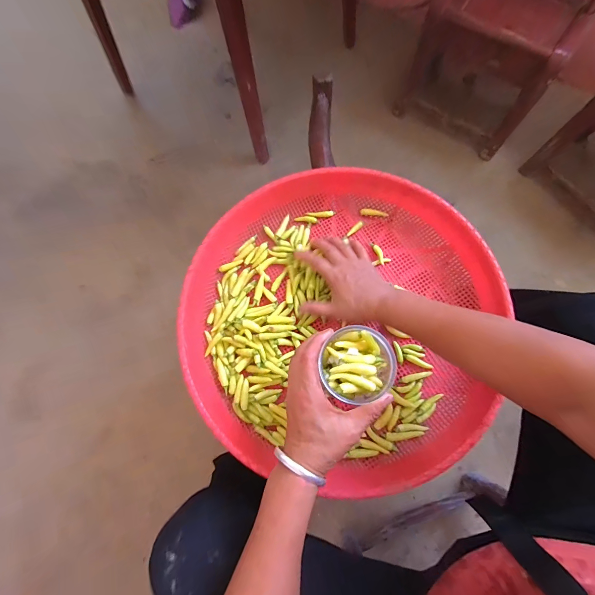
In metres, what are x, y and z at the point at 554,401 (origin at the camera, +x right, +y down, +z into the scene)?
(0.229, 0.092, 0.261)

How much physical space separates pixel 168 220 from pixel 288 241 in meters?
0.63

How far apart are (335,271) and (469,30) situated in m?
0.78

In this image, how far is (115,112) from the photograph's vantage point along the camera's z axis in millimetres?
1068

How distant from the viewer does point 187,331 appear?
0.44 metres

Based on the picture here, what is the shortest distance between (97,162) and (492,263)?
3.926 feet

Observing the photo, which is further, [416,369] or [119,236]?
[119,236]

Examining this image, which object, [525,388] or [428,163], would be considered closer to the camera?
[525,388]

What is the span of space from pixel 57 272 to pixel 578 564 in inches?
50.78

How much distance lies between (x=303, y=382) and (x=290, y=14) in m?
1.54

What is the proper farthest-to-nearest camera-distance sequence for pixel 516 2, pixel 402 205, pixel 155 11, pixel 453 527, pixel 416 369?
pixel 155 11 > pixel 516 2 > pixel 453 527 > pixel 402 205 > pixel 416 369

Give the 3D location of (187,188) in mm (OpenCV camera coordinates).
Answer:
(-378, -375, 1010)

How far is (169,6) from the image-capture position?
3.763ft

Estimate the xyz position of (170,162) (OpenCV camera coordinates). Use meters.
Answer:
(-0.449, -0.478, 1.038)

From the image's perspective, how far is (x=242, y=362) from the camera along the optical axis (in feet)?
1.46

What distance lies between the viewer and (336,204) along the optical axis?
20.46 inches

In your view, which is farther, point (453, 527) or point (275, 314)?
point (453, 527)

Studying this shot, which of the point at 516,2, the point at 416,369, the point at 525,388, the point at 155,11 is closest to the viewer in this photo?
the point at 525,388

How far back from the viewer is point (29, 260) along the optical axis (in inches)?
36.48

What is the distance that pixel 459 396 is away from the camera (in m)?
0.42

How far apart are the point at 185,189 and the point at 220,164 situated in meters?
0.15

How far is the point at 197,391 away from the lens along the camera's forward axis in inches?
16.02

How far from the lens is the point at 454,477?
0.72m
